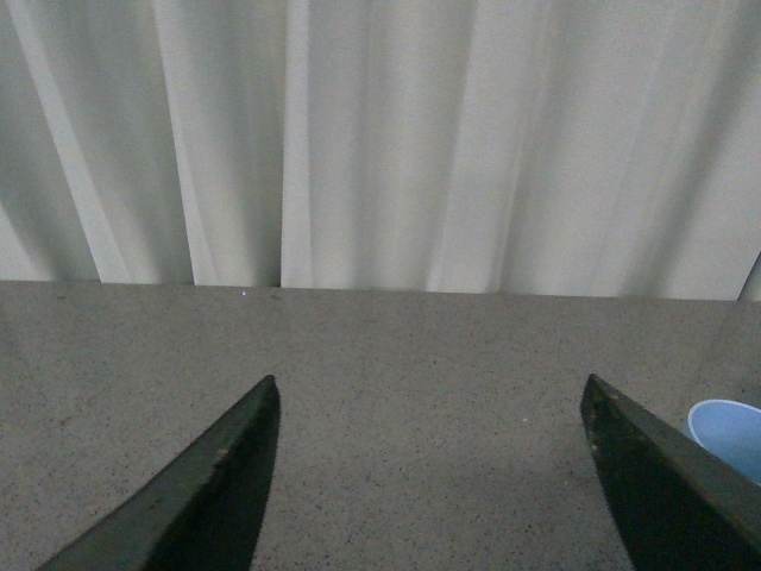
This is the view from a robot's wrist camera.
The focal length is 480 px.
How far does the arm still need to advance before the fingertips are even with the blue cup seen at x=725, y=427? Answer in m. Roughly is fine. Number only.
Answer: 0.18
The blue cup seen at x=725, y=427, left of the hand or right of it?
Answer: right
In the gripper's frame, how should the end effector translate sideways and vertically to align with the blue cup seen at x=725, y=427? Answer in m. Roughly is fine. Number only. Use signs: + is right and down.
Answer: [0.25, 0.19]
